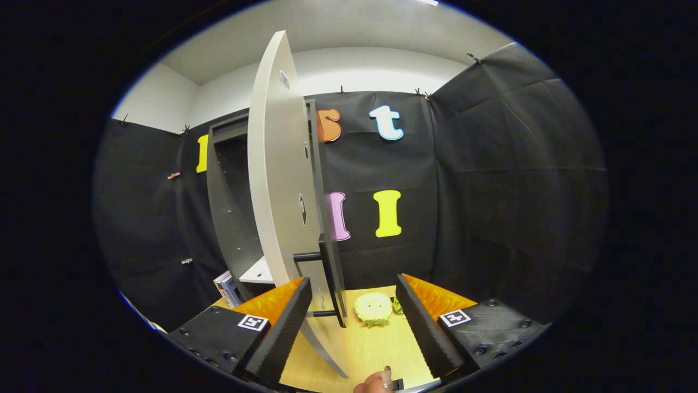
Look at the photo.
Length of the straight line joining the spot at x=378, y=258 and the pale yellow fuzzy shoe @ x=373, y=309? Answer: Just about 49.7 centimetres.
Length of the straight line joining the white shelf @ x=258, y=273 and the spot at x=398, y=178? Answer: Just about 91.0 centimetres.
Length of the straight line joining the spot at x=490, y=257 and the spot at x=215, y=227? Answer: Just about 115.1 centimetres.
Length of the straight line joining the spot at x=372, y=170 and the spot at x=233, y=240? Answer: Just about 82.1 centimetres.
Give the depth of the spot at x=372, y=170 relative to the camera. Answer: The camera is 101.6 centimetres from the spot at x=372, y=170.
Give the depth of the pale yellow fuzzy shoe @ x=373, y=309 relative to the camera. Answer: 58.7 centimetres or so.
